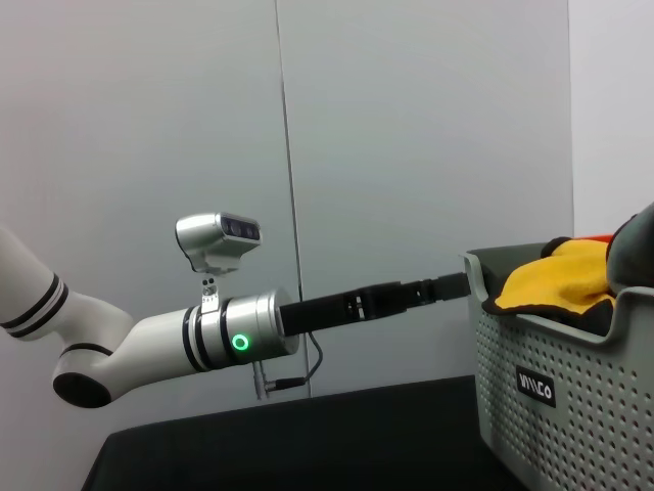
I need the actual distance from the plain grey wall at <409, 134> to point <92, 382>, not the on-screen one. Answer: The distance is about 50.9 cm.
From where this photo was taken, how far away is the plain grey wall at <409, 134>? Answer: Looks like 82.4 cm.
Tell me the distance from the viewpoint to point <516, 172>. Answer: 85.3 cm or so.
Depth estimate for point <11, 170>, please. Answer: The camera is 74.2 cm from point <11, 170>.
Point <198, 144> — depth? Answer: Its depth is about 78.0 cm.
